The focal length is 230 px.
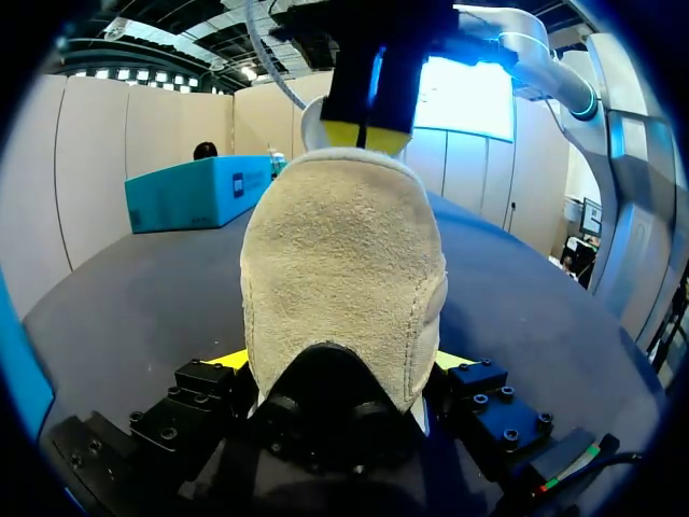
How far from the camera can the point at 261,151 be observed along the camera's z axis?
2.350m

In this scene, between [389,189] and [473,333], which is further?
[473,333]

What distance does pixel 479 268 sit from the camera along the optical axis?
269 mm

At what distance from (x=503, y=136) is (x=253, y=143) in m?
2.574

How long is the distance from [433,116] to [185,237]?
1.734 metres

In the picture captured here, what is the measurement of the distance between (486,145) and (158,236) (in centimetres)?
191.0

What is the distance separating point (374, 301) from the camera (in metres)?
0.070

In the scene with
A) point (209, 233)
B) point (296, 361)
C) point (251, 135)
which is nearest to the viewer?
point (296, 361)

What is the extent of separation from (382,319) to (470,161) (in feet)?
7.490

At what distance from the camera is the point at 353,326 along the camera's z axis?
0.070 metres

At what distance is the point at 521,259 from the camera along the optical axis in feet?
1.000

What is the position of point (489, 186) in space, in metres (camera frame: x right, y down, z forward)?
(1.501, -0.787, 1.881)

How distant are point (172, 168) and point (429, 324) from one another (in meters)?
0.499

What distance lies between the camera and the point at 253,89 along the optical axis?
2.000 m

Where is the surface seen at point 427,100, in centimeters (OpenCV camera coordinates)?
(64.1, -122.4, 129.7)

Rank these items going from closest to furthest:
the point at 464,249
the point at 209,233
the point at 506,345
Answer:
the point at 506,345
the point at 464,249
the point at 209,233

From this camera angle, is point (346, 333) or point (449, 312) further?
point (449, 312)

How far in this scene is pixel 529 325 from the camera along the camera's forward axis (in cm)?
16.0

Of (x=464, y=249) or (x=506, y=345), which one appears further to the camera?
(x=464, y=249)

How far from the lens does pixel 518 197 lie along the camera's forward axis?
1.781 meters

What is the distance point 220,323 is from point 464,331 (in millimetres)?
203

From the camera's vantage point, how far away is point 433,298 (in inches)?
2.96

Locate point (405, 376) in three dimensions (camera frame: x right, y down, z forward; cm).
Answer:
(2.2, 3.9, 7.0)
